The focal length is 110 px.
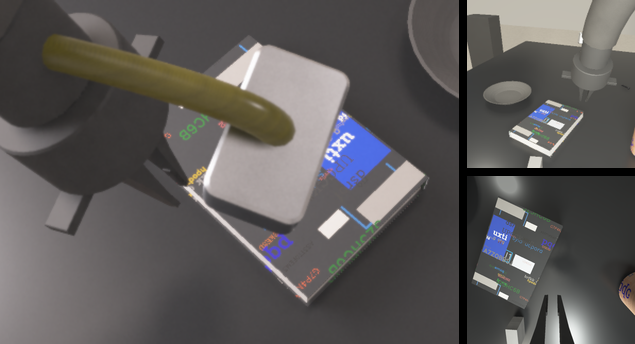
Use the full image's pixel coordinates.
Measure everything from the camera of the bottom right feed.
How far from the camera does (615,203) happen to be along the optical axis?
186 mm

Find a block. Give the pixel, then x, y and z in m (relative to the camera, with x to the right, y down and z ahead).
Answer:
[515, 331], at (-0.067, 0.134, 0.214)

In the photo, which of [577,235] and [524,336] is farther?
[524,336]

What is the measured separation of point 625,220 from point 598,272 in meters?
0.100

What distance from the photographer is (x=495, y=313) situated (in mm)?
256

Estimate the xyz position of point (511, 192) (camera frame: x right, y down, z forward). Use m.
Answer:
(-0.070, -0.122, 0.202)

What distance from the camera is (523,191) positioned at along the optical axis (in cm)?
20.0

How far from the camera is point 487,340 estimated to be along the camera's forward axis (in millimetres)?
273

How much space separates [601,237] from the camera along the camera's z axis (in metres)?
0.199

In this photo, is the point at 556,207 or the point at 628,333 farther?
the point at 628,333

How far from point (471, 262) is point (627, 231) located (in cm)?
30.6

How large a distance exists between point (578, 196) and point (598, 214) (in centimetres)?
4.6

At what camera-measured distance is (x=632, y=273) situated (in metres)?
0.199

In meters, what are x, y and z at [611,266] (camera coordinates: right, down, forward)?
(0.110, 0.011, 0.206)

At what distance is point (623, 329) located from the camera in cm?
22.6

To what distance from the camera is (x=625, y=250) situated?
0.650 feet

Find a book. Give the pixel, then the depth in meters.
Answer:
(515,252), 0.201 meters

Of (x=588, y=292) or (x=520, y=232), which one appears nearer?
(x=520, y=232)

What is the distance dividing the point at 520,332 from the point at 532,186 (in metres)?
0.281
